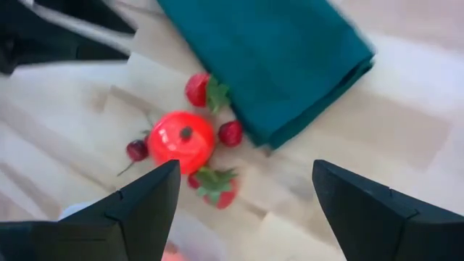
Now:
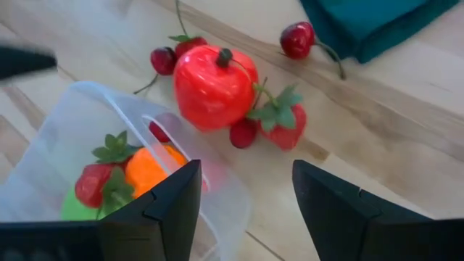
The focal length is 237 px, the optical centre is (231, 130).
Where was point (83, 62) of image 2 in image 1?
[74, 151]
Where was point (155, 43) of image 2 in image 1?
[129, 134]
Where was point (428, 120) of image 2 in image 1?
hidden
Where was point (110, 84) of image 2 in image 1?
[98, 168]
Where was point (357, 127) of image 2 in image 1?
[282, 192]
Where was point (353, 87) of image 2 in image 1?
[275, 162]
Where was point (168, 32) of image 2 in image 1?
[138, 126]
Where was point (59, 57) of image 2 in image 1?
[53, 147]
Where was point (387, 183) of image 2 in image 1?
[309, 230]
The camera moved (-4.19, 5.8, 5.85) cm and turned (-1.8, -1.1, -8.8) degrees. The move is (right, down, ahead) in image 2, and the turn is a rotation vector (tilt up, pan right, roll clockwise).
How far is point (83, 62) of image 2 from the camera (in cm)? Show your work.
Match in image 1: (74, 151)
Lens distortion: small
With the camera's turn undone = (74, 151) rotated by (1.8, 1.1, 8.8) degrees = (80, 120)
Disparity in y = 120 - 62 = 58 px
Pixels from centre = 120 - 130 = -10 px
Depth = (focal length * move down - pixels from centre * move ahead) / disparity = (237 * 5.8 - (-10) * 5.85) / 58 = (1374.6 - (-58.5)) / 58 = 1433.1 / 58 = 24.7 cm
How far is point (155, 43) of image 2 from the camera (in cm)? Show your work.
Match in image 1: (129, 134)
Lens distortion: small
With the camera's turn undone = (129, 134) rotated by (1.8, 1.1, 8.8) degrees = (135, 111)
Disparity in y = 111 - 43 = 68 px
Pixels from centre = 111 - 130 = -19 px
Depth = (focal length * move down - pixels from centre * move ahead) / disparity = (237 * 5.8 - (-19) * 5.85) / 68 = (1374.6 - (-111.15)) / 68 = 1485.75 / 68 = 21.8 cm
